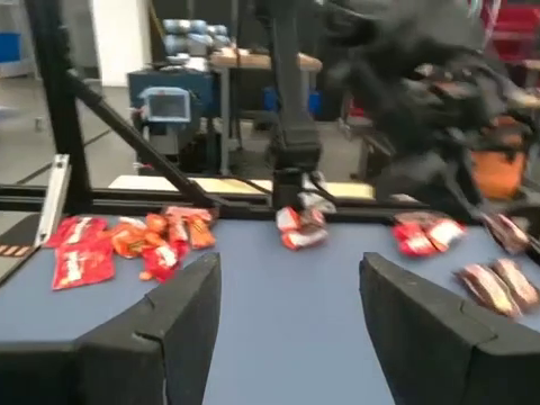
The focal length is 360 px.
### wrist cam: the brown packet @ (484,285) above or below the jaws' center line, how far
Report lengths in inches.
Down 7.5 inches

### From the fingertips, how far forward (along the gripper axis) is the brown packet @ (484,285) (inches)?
11.0 inches

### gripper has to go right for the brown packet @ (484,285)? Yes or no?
Yes

